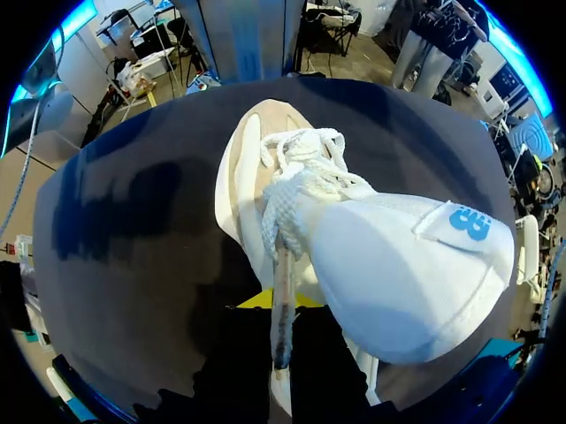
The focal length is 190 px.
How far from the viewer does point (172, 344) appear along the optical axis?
16.6 cm

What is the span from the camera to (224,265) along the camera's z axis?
0.19 meters

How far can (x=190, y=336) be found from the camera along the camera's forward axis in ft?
0.56

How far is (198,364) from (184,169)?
0.825ft

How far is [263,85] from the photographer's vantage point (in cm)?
24.0

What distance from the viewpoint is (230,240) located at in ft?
0.64

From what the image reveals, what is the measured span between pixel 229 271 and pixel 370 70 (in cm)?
212.8

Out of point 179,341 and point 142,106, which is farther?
point 142,106

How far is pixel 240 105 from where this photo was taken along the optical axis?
0.23 metres

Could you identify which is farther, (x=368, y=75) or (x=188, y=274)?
(x=368, y=75)

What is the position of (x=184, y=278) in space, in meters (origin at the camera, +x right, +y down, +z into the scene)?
(-0.110, 0.071, 0.184)

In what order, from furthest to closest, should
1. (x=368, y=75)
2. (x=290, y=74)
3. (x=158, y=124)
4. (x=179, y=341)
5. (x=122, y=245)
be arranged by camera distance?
(x=368, y=75), (x=290, y=74), (x=158, y=124), (x=122, y=245), (x=179, y=341)

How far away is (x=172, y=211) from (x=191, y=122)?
0.438ft

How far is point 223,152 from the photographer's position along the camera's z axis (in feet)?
0.70

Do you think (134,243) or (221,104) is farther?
(221,104)

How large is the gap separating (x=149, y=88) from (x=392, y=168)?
210.1 centimetres

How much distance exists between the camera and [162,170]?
0.685ft

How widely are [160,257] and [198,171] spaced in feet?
0.38

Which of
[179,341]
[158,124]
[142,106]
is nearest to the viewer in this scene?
[179,341]

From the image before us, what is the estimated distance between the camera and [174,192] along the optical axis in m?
0.20

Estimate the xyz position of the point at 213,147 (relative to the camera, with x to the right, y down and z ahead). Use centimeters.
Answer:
(-8.6, -8.7, 21.6)

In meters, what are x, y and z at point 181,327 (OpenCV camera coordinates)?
(-0.120, 0.133, 0.172)

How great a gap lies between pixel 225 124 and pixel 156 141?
11.2 centimetres
